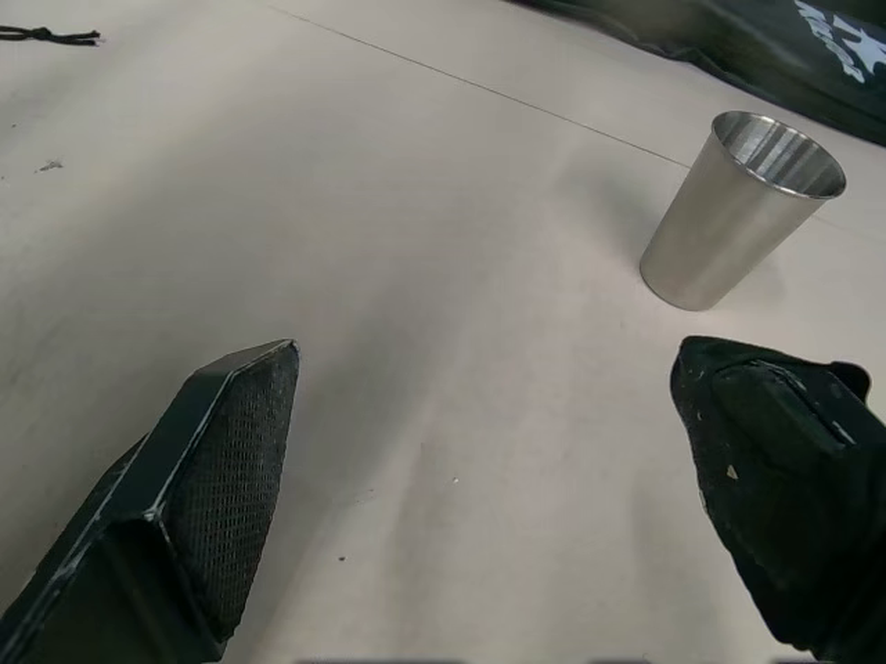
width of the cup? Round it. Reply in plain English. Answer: For the cup, the width is 5cm.
